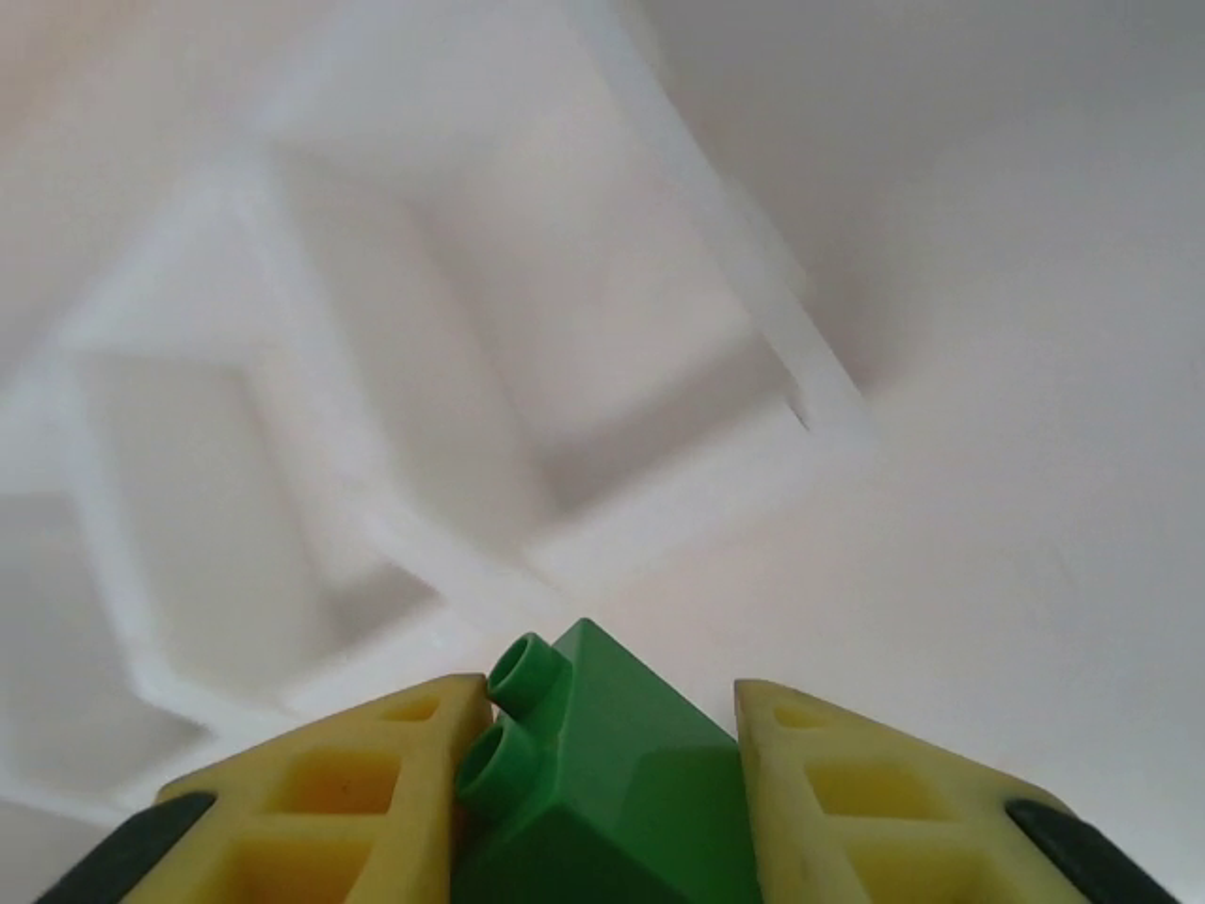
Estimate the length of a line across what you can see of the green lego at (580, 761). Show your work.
Actual span ≈ 2.7 cm
Edges: (464, 761), (739, 761)
Apparent span = 739 - 464 = 275 px
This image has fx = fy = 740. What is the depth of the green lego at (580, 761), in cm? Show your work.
Distance from the camera = focal length × actual span / apparent span = 740 × 2.7 / 275 = 7.3 cm
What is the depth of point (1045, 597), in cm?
20.0
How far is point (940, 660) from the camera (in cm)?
21.2
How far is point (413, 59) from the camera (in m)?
0.228
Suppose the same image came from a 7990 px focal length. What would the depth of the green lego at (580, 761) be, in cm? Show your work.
Distance from the camera = focal length × actual span / apparent span = 7990 × 2.7 / 275 = 78.4 cm
